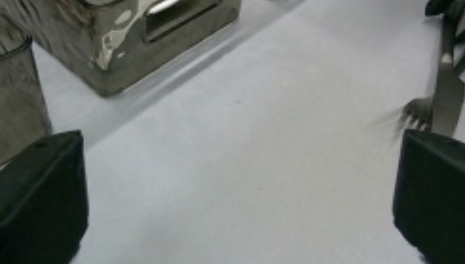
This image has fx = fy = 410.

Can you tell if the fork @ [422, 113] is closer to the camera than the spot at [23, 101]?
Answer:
No.
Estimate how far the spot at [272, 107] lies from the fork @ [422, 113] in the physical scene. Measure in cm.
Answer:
11
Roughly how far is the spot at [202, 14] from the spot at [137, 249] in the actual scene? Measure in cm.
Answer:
18
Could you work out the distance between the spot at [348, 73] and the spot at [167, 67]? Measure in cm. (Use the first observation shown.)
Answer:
15
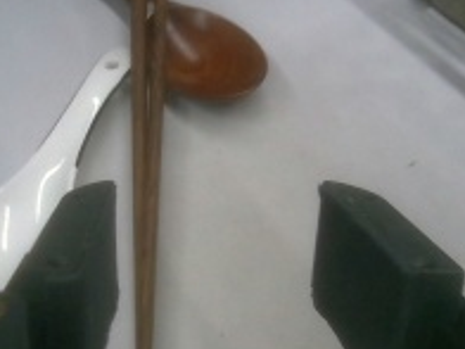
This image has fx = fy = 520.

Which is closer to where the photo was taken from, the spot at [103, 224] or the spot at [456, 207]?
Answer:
spot at [103, 224]
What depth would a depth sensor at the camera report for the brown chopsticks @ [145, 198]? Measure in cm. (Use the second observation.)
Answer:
19
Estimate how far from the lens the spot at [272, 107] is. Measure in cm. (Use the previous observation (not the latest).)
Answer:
30
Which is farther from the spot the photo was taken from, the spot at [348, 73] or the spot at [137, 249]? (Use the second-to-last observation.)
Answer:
spot at [348, 73]
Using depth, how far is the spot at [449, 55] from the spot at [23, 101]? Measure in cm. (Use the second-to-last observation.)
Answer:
34
